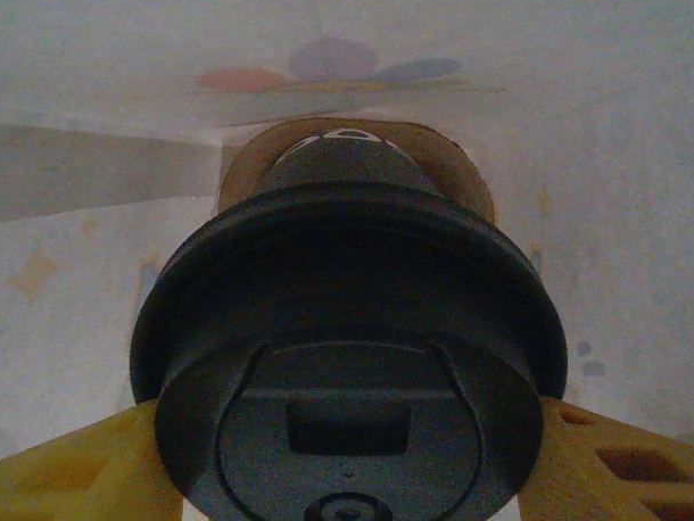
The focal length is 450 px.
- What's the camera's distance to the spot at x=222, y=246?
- 8.5 centimetres
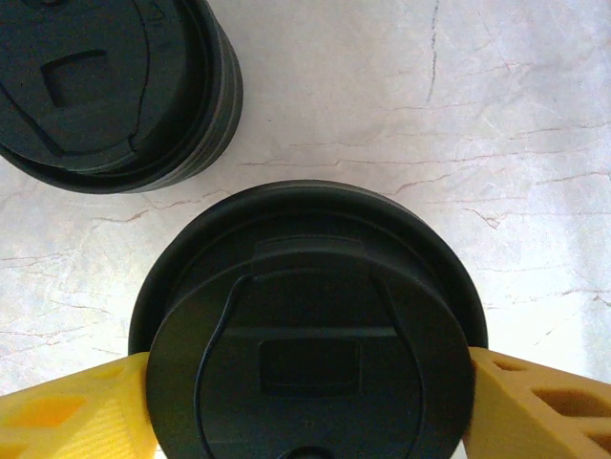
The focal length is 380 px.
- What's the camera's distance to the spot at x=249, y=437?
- 7.9 centimetres
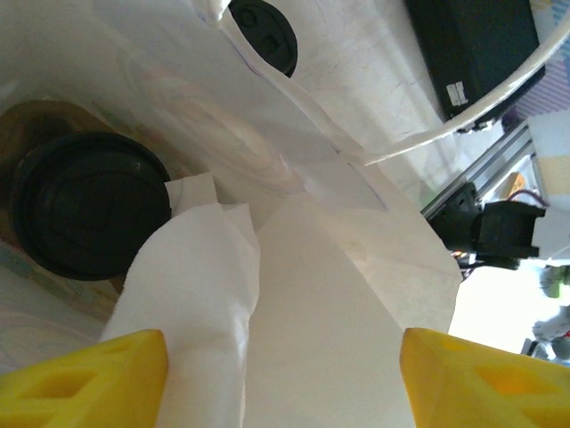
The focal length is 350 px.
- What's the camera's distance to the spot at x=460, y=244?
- 48.9 centimetres
